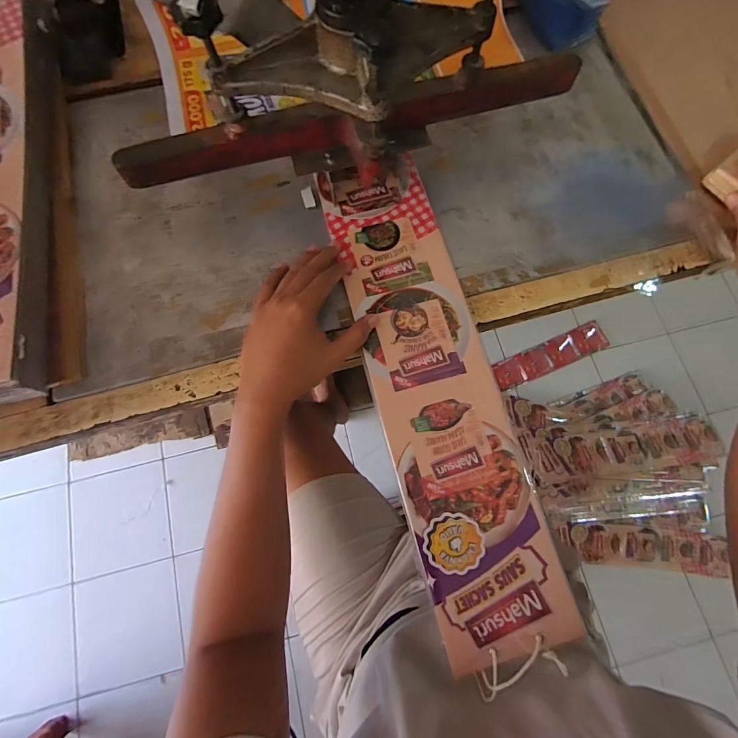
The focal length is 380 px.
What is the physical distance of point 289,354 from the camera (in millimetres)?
352

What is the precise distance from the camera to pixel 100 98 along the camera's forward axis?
49.8 centimetres

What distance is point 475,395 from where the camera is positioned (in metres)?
0.386

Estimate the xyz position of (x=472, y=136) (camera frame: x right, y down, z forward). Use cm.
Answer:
(13.0, -29.1, 47.2)

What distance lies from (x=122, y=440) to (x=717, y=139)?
5.231 ft

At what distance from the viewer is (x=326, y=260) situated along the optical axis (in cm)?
40.3

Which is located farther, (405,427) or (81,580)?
(81,580)

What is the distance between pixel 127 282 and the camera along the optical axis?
1.372 ft

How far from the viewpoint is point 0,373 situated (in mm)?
350

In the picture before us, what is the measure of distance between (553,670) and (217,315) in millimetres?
463

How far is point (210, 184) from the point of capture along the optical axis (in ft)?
1.501

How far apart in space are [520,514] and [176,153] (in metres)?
0.485

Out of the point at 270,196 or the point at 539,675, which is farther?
the point at 270,196

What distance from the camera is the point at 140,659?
137.2 centimetres

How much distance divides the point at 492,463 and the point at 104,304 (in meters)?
0.442

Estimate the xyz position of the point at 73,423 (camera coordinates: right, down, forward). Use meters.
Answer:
(-0.302, 0.056, 0.386)

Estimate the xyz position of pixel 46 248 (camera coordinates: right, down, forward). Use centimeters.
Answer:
(-35.1, -13.1, 41.1)

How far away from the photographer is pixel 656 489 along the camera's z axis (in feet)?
3.758

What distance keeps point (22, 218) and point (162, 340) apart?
19.2 centimetres

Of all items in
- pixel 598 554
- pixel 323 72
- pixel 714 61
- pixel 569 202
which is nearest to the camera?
pixel 323 72

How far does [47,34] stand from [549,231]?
688mm

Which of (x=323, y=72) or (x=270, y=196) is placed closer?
(x=323, y=72)

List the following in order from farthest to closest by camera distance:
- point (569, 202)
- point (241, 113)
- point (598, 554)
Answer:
point (598, 554), point (569, 202), point (241, 113)
